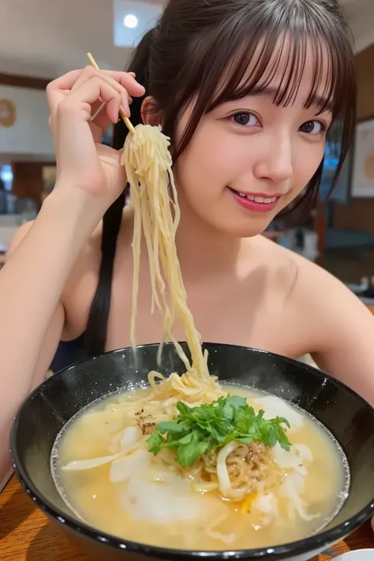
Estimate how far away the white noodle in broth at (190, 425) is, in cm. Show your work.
Edges: (126, 140), (334, 516)
Real size ≈ 23.4 cm
Apparent size = √((334 - 126)² + (516 - 140)²) = 430 px
Focal length ≈ 500 px
Distance = focal length × real size / apparent size = 500 × 23.4 / 430 = 27.2 cm
